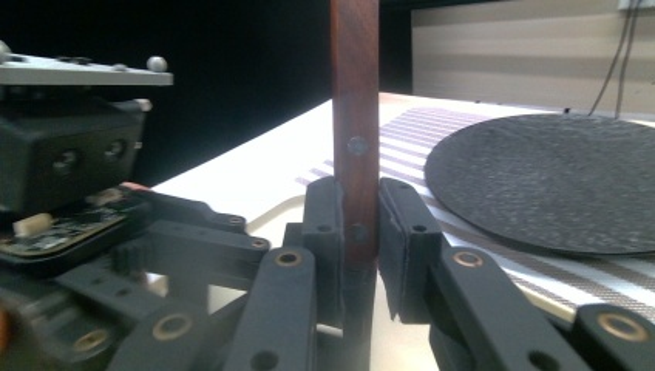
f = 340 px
Prompt: In this picture, how far from the camera is pixel 170,198 (cm)? Just the number.
Response: 15.1

Prompt: depth check: pixel 493,54 vs pixel 173,23, which is farther
Response: pixel 493,54

Prompt: Estimate the camera's range to pixel 312,150. In cm, please. Just the number.
Response: 45.1

Prompt: How much farther away does pixel 564,96 sit than pixel 283,266 (cm)? Just the number.
Response: 120.0

Prompt: So how far away from us is pixel 39,289 in this picture (cm)? Just the number.
Response: 9.5

